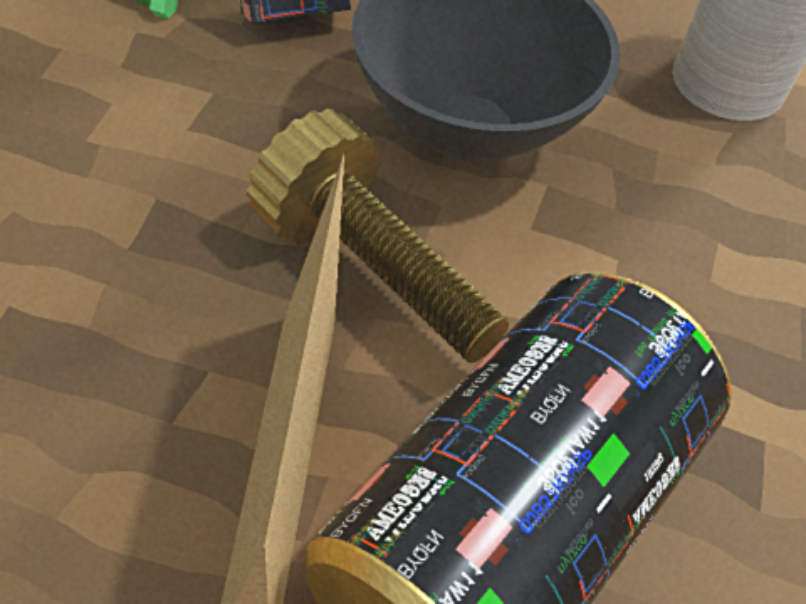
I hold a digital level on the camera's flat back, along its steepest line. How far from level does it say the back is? 36 degrees
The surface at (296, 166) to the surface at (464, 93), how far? 11.5 centimeters
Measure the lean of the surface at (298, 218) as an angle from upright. 0 degrees
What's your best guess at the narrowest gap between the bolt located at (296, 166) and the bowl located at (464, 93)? 1.3 centimeters
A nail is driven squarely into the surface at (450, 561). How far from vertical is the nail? 3 degrees
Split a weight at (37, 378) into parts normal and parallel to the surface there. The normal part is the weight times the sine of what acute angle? 90 degrees
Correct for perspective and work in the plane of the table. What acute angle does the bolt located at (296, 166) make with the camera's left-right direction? 48 degrees
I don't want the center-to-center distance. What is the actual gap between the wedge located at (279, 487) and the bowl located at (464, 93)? 6.4 centimeters
